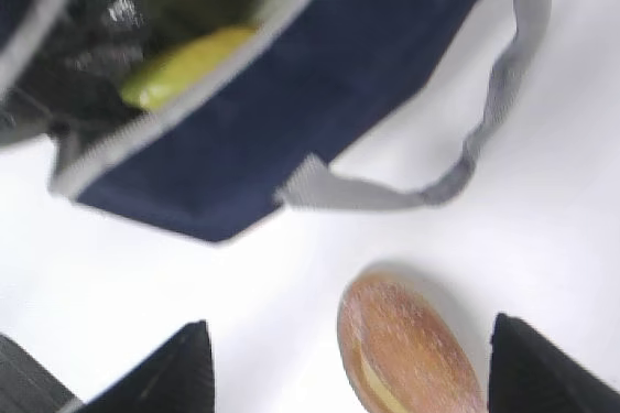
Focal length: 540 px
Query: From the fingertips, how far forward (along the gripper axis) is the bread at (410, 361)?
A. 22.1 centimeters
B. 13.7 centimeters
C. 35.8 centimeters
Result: B. 13.7 centimeters
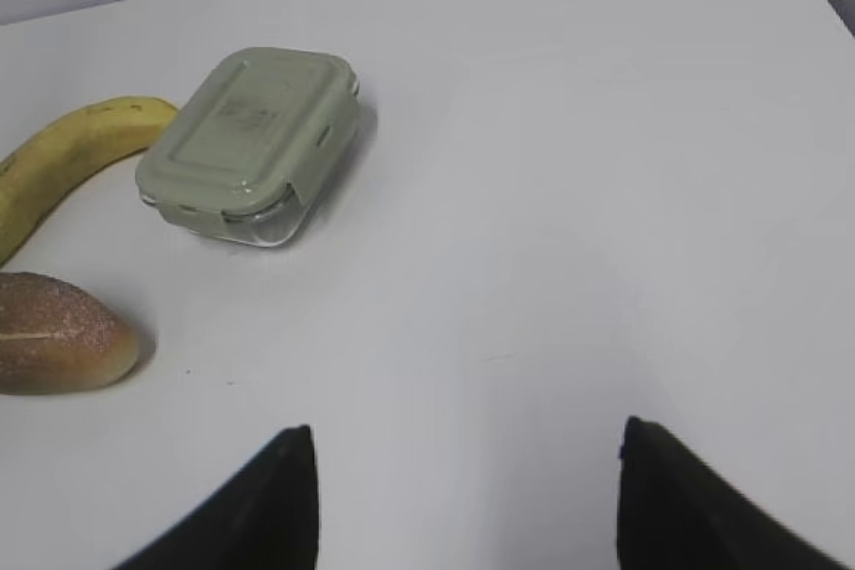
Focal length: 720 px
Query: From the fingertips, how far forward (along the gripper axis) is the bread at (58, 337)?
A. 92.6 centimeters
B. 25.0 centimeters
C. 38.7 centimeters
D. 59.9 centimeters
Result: B. 25.0 centimeters
